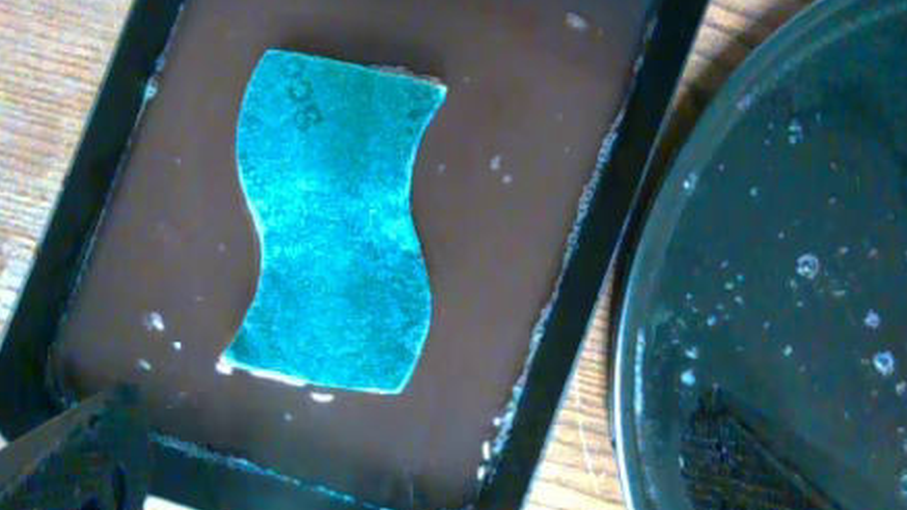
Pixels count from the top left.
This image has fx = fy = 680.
For the next grasp on the round tray at column 843, row 401, shift left or shift right?
(A) left (B) right
Answer: (B)
gripper pushed 0.058 metres where it points... still short of the round tray at column 843, row 401?
(A) Yes (B) No
Answer: (A)
